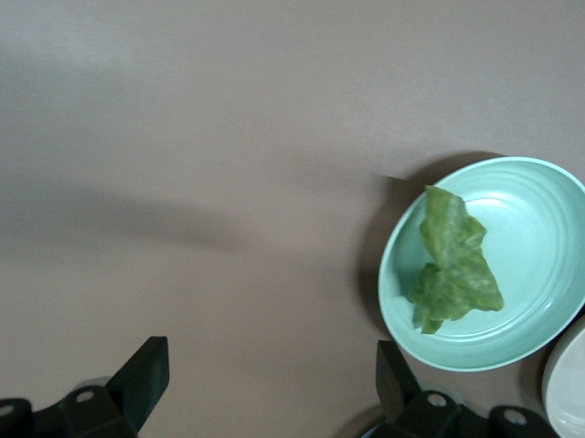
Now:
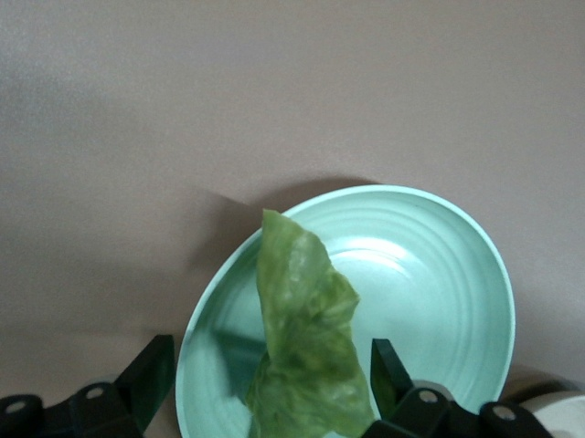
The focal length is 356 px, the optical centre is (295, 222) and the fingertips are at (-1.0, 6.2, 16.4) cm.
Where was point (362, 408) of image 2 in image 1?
[494, 292]
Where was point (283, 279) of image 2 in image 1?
[444, 223]
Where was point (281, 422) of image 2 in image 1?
[443, 303]
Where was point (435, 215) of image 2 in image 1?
[536, 171]
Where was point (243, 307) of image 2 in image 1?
[407, 242]
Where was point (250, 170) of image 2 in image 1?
[406, 158]
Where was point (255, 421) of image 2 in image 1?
[421, 307]
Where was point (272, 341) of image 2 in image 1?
[440, 257]
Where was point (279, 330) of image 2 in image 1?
[443, 251]
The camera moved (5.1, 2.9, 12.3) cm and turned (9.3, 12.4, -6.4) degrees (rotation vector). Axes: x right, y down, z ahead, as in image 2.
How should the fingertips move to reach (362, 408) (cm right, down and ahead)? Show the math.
Match in image 1: (494, 292)
Lens distortion: small
Corrected for the turn = (494, 292) rotated by (-9.3, -12.4, 6.4) degrees = (398, 363)
Disparity in y = 363 - 408 = -45 px
Pixels from centre = 363 - 222 = 141 px
Depth = (focal length * move down - pixels from centre * move ahead) / disparity = (356 * 2.9 - 141 * 12.3) / (-45) = (1032.4 - 1734.3) / (-45) = -701.9 / (-45) = 15.6 cm
Right of the camera = (x - centre x) * depth / focal length = (362 - 295) * 15.6 / 356 = 2.9 cm
Down from the camera = (y - centre y) * depth / focal length = (408 - 222) * 15.6 / 356 = 8.2 cm
From the fingertips = (right, down, depth) - fingertips = (2.9, 8.2, 15.6) - (-1.0, 6.2, 16.4) = (3.9, 2.0, -0.8) cm
Would closing now pinch that exact spot? no
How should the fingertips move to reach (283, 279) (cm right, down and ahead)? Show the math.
Match in image 1: (444, 223)
Lens distortion: small
Corrected for the turn = (444, 223) rotated by (-9.3, -12.4, 6.4) degrees = (357, 291)
Disparity in x = 357 - 283 = 74 px
Pixels from centre = 357 - 295 = 62 px
Depth = (focal length * move right - pixels from centre * move ahead) / disparity = (356 * 5.1 - 62 * 12.3) / 74 = (1815.6 - 762.6) / 74 = 1053 / 74 = 14.2 cm
Right of the camera = (x - centre x) * depth / focal length = (283 - 295) * 14.2 / 356 = -0.5 cm
Down from the camera = (y - centre y) * depth / focal length = (279 - 222) * 14.2 / 356 = 2.3 cm
From the fingertips = (right, down, depth) - fingertips = (-0.5, 2.3, 14.2) - (-1.0, 6.2, 16.4) = (0.5, -3.9, -2.2) cm
Would closing now pinch that exact spot? no
